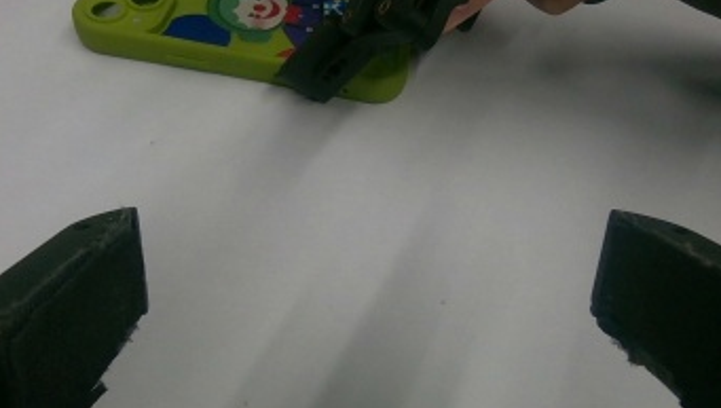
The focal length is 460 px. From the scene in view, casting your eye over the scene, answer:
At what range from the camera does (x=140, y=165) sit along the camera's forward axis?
6.54 inches

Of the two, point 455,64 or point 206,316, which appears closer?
point 206,316

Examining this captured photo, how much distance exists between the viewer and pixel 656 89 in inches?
9.66

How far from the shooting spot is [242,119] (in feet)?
0.610

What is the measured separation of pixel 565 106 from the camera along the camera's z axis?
226mm

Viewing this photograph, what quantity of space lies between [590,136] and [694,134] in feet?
0.188

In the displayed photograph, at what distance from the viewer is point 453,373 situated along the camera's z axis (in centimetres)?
14.8

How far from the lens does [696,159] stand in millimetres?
223

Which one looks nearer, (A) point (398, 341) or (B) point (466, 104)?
(A) point (398, 341)

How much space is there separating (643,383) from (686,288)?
10.5cm

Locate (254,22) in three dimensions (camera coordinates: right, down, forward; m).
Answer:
(-0.049, -0.083, 0.204)

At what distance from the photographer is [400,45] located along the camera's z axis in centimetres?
21.2

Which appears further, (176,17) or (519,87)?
(519,87)

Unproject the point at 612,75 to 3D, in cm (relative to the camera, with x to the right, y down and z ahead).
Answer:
(13.0, -6.7, 24.5)

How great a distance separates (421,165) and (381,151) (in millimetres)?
18

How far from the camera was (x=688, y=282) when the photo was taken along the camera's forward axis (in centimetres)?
7.5

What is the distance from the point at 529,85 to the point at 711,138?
91mm
